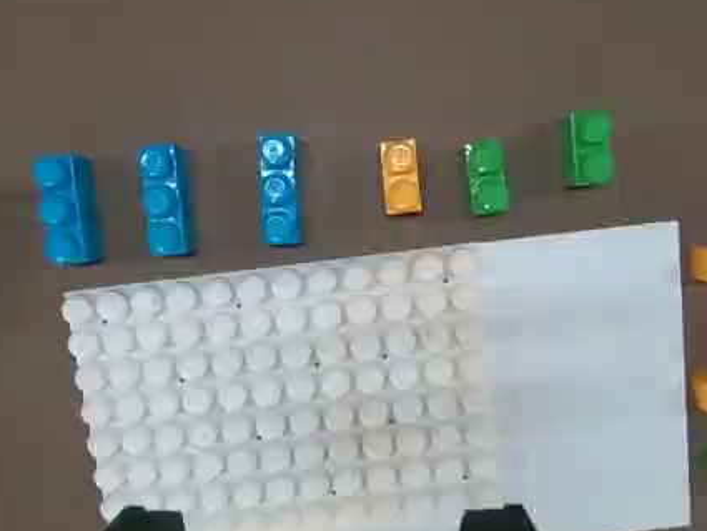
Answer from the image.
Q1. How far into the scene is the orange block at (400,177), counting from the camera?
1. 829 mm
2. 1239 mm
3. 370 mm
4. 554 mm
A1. 4

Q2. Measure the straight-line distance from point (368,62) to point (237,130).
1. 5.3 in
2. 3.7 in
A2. 1

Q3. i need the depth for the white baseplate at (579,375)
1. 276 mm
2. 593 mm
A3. 2

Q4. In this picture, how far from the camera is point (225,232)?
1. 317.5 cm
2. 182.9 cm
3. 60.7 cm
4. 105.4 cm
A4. 3

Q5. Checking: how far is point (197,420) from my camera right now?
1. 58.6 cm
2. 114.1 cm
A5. 1

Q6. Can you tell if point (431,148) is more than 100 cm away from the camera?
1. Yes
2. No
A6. 2

